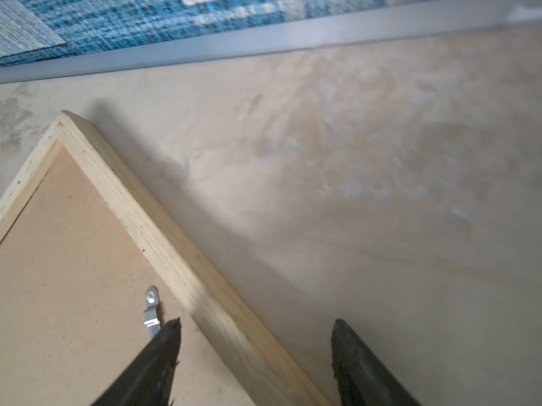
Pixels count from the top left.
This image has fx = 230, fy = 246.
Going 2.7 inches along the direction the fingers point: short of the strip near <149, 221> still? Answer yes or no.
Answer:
no
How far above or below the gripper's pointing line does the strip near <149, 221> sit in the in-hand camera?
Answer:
up by 1.0 inches
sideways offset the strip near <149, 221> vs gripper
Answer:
left by 2.1 inches
